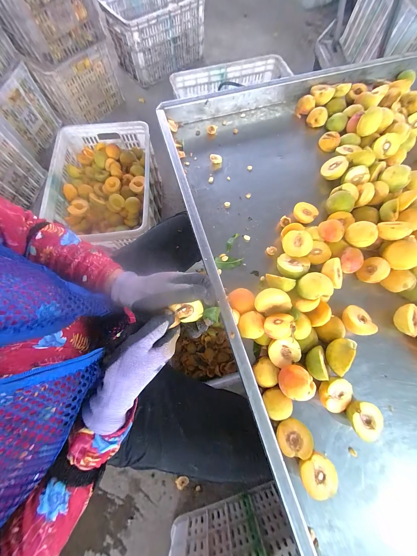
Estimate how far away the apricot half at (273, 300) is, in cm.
38.8
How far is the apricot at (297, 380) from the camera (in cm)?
34.8
